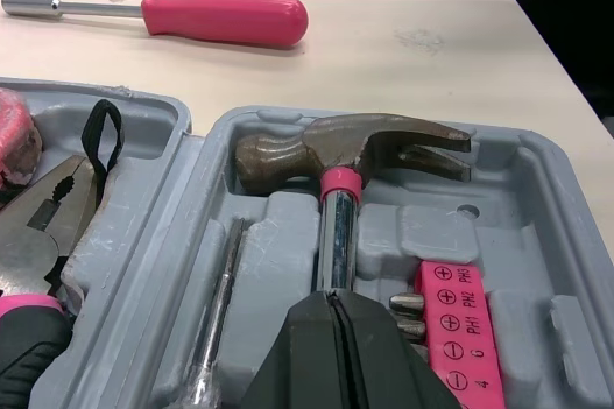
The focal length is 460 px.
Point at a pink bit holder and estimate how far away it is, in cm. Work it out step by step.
Location: (453, 337)
Opposite edges: (429, 352), (494, 342)
Apparent size = √((494 - 429)² + (352 - 342)²) = 66 px
Real size ≈ 1.6 cm
Distance from the camera = focal length · real size / apparent size = 460 · 1.6 / 66 = 11.2 cm
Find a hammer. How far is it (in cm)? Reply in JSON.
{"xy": [350, 150], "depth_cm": 13.8}
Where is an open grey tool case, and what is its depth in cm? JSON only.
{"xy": [559, 373], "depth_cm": 10.8}
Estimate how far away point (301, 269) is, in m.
0.123
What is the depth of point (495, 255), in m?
0.136
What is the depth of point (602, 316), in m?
0.111
